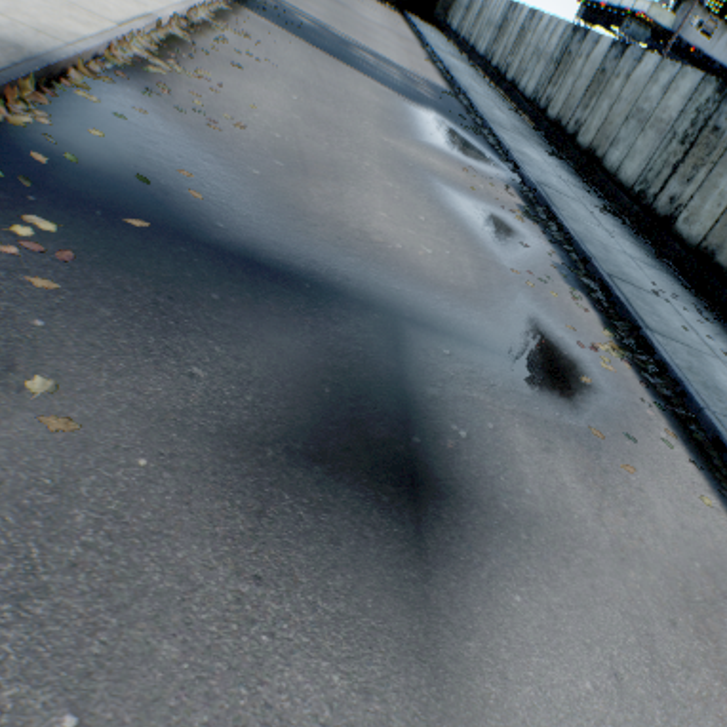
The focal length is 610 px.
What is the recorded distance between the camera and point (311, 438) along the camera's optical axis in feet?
12.8

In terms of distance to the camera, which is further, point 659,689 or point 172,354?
point 172,354

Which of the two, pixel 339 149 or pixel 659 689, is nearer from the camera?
pixel 659 689

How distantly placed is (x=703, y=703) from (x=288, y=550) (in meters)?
2.60

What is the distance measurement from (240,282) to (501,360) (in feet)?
8.40

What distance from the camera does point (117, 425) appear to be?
3.38 meters

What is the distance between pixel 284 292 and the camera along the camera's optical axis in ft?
17.4

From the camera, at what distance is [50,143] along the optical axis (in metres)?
5.80

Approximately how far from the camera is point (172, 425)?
3530mm

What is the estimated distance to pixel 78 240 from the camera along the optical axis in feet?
15.4

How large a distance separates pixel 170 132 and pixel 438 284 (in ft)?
11.3

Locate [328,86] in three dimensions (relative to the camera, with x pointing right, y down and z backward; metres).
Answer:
(-0.65, -5.66, -13.15)

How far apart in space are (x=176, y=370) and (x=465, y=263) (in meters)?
4.80

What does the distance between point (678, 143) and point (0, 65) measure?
13259mm

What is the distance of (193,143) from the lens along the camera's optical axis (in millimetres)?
7246

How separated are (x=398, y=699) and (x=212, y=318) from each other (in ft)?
9.56

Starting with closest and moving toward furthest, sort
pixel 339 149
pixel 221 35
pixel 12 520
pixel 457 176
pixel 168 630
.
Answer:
pixel 168 630 → pixel 12 520 → pixel 339 149 → pixel 457 176 → pixel 221 35

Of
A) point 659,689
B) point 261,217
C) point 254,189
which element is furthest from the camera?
point 254,189

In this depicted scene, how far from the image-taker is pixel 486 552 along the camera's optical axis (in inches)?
143

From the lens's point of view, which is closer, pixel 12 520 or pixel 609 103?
pixel 12 520

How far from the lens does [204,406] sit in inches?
148

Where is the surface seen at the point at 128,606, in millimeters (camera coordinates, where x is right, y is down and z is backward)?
(-968, 1018, -2576)

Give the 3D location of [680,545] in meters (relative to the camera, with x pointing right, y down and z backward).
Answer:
(2.52, 1.45, -4.52)
